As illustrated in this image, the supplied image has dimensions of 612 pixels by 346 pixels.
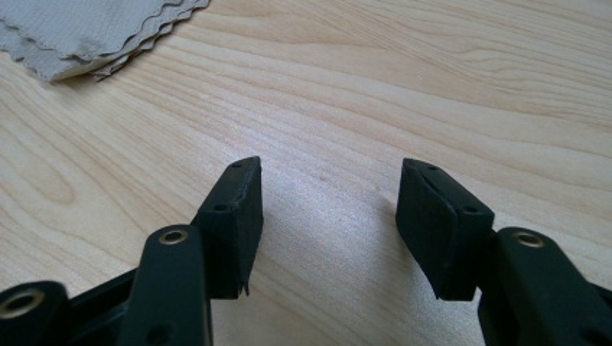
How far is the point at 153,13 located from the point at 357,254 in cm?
16.0

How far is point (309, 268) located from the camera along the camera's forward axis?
0.102 metres

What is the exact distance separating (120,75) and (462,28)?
17.1cm

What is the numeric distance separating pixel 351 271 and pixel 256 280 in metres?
0.031

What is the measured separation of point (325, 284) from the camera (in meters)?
0.100

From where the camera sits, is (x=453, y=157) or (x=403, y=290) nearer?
(x=403, y=290)

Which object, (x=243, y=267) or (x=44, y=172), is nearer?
(x=243, y=267)

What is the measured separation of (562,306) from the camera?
5.1cm

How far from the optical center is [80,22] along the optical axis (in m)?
0.161

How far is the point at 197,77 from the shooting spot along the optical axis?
14.3 centimetres

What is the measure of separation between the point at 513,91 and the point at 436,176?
0.089m

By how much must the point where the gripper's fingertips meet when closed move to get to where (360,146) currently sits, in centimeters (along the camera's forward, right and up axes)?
(1.3, 1.3, 1.9)

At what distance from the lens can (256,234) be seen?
0.095 m

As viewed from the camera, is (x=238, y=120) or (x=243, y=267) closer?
(x=243, y=267)

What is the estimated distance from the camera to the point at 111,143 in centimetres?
12.5

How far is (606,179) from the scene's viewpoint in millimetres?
118

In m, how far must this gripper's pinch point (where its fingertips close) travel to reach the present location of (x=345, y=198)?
0.006

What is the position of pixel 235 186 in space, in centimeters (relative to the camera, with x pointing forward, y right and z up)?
(8.1, -1.8, -0.3)

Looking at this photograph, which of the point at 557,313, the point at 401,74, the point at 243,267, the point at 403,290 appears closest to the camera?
the point at 557,313

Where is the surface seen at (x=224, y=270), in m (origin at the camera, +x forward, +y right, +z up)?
(0.074, -0.019, -0.023)

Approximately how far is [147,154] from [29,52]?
0.092m

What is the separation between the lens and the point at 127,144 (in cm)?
12.5

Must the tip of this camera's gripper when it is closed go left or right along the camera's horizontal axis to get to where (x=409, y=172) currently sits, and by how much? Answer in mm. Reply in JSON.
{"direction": "right", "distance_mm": 21}

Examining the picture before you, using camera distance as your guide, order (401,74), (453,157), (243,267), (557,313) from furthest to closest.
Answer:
1. (401,74)
2. (453,157)
3. (243,267)
4. (557,313)

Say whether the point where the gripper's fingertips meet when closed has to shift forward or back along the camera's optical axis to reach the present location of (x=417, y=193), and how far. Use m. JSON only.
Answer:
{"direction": "back", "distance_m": 0.027}

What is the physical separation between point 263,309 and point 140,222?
53mm

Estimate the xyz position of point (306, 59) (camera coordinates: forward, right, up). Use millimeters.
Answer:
(149, 1, 54)
